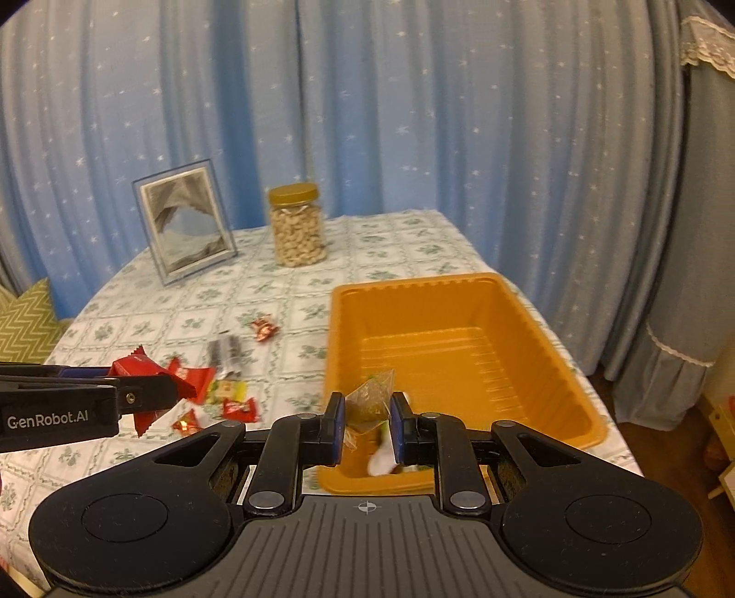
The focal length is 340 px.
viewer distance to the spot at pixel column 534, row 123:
73.2 centimetres
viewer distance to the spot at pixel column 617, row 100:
72.0 centimetres
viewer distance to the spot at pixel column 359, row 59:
69.3 centimetres
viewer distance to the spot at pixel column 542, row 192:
81.9 centimetres
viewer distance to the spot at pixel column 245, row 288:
56.2 centimetres
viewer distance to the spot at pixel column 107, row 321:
50.7 centimetres
